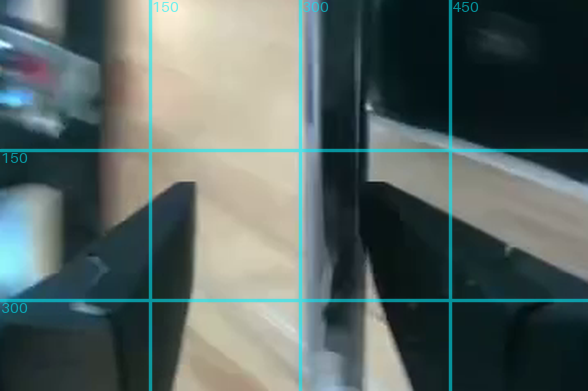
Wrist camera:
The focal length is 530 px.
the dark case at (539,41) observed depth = 0.194 metres
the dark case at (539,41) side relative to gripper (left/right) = Right
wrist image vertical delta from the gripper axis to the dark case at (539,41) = 0.016 metres up
